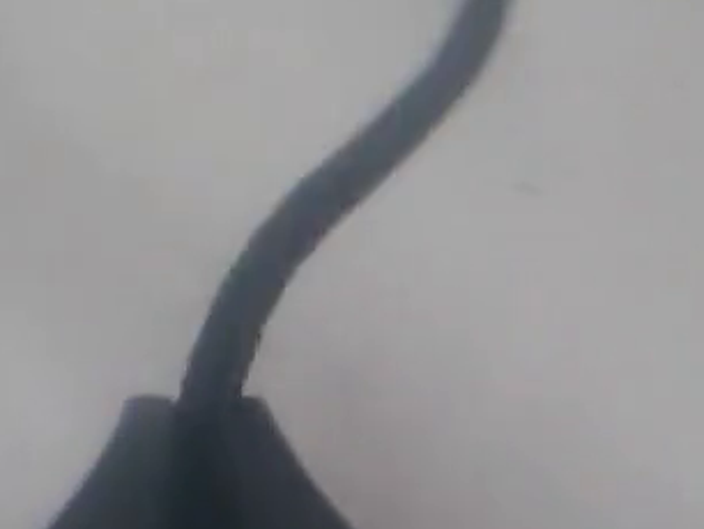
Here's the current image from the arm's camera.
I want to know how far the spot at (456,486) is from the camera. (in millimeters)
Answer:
220 millimeters
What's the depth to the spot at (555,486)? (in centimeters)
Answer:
22.1 centimeters
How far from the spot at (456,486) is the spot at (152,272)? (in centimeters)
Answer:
7.1 centimeters
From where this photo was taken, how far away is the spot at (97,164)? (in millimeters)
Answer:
227 millimeters
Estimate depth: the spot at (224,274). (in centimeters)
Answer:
22.3 centimeters
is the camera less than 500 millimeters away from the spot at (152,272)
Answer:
yes
